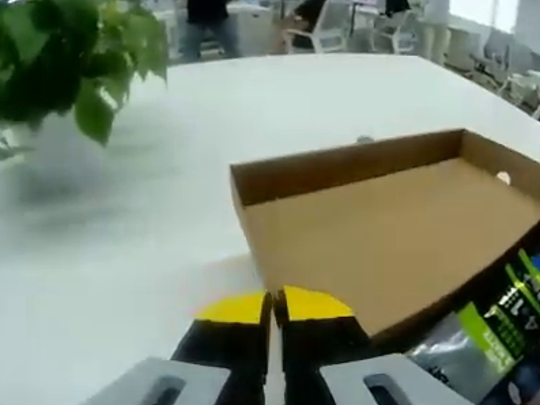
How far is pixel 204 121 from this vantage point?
50.5 centimetres

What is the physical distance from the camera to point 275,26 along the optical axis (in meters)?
2.524

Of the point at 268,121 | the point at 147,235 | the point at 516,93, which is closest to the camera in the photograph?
the point at 147,235

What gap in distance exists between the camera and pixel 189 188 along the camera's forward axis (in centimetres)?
36.6

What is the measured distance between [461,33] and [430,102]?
4.484 metres

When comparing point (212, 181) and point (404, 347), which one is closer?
point (404, 347)

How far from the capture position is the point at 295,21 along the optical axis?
219.2 cm

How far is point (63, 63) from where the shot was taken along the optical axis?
8.77 inches

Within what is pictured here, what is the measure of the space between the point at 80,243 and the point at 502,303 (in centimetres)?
42.6

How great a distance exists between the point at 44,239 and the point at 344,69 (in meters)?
0.827

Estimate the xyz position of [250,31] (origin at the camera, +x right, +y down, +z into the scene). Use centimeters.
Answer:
(-20.0, -169.4, 251.1)

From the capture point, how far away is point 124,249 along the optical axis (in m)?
0.287

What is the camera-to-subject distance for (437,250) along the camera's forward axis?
0.188m

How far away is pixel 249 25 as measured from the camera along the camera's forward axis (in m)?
2.462

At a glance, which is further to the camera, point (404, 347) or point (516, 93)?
point (516, 93)

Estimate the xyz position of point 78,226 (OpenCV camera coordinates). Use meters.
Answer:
(-0.241, 0.038, 0.305)

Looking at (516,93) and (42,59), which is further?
(516,93)

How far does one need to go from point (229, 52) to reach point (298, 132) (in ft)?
7.973

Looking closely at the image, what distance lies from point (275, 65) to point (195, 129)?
423 mm

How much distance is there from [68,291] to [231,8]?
290.6 cm

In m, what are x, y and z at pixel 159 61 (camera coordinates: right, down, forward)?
(-0.169, -0.206, 0.372)

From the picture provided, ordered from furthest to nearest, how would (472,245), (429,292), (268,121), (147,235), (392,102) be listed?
1. (392,102)
2. (268,121)
3. (147,235)
4. (472,245)
5. (429,292)

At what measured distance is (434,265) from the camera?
177mm
